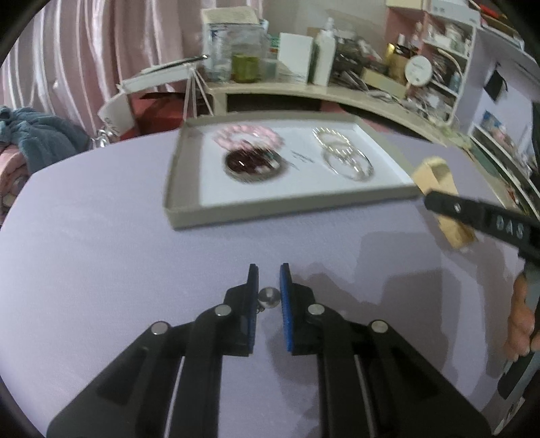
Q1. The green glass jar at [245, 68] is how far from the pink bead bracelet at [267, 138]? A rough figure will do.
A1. around 413 mm

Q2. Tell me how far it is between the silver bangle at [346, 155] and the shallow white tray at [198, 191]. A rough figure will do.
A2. around 203 mm

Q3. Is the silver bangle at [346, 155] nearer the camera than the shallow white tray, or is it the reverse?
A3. the shallow white tray

